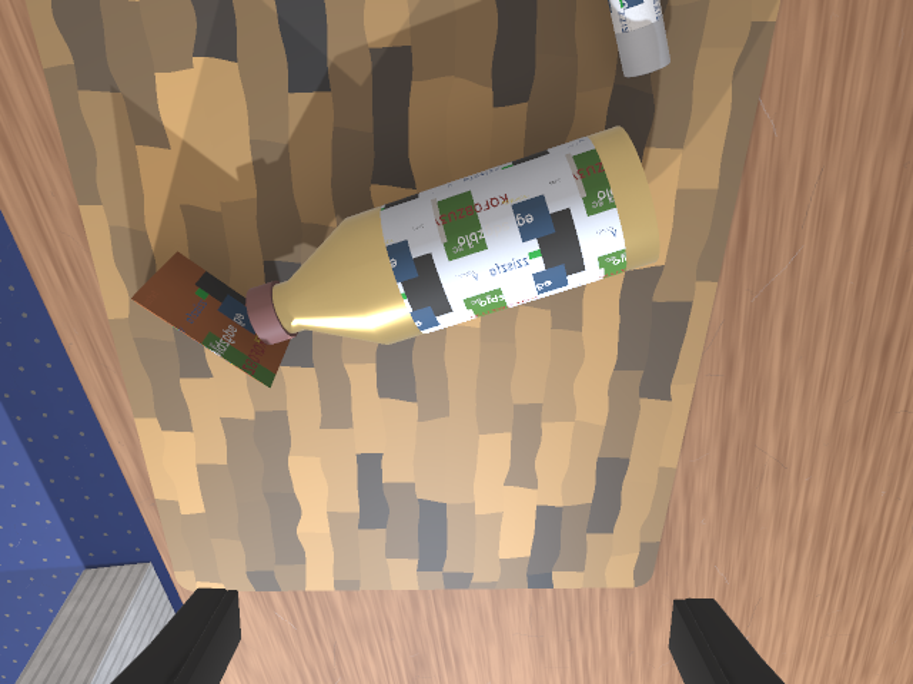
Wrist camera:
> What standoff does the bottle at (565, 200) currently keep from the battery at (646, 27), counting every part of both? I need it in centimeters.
2.2
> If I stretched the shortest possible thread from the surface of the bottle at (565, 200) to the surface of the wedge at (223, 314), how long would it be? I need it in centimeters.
0.7
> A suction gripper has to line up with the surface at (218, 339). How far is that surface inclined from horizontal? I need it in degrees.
90
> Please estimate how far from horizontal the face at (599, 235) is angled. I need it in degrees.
1
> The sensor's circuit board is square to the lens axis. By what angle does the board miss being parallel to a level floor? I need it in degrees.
28
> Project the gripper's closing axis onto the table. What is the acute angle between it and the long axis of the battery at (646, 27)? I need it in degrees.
70
